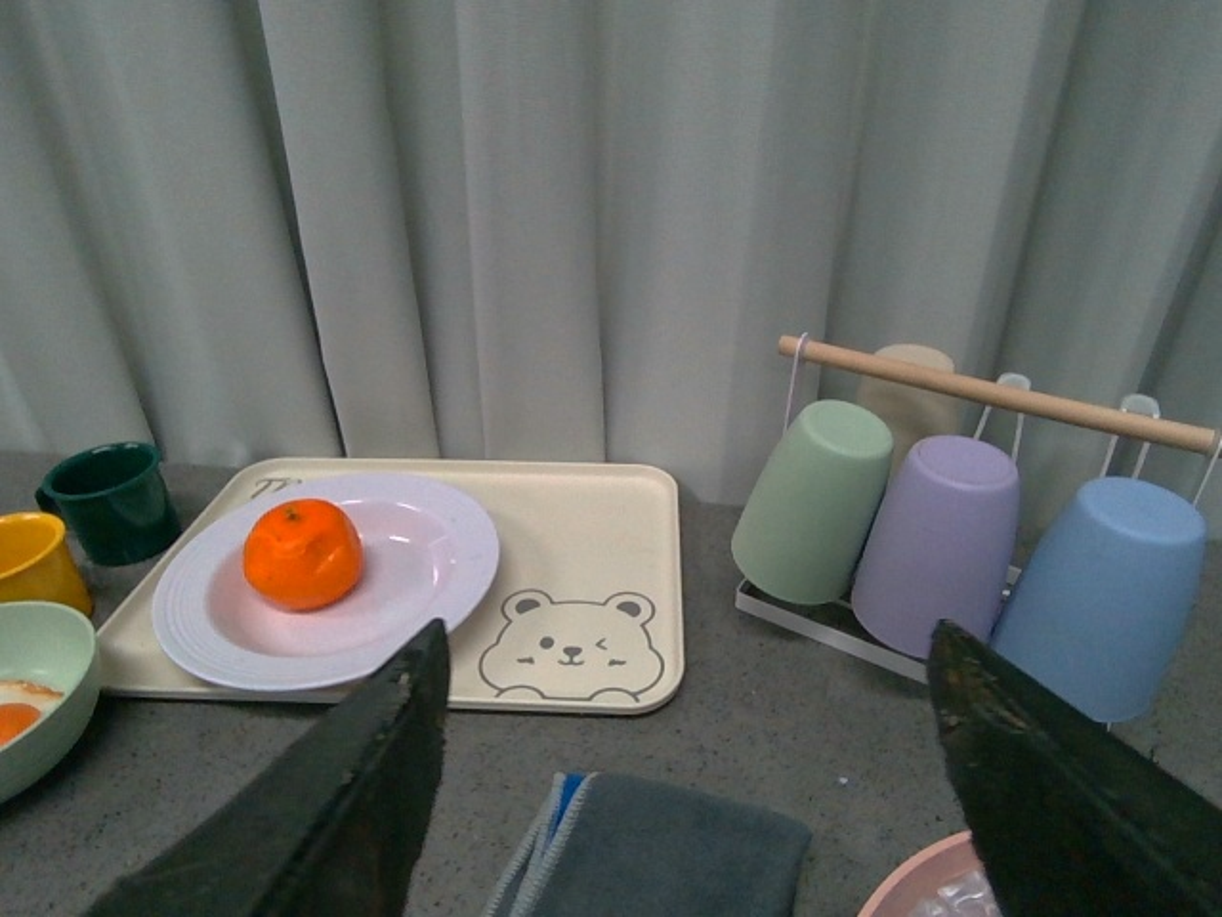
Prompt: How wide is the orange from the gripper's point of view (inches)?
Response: The true width of the orange is 3.0in.

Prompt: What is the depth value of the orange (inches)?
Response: In this image, the depth of the orange is roughly 19.4in.

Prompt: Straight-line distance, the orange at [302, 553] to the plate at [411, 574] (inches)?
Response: The estimated distance from the plate to the orange is 3.3in.

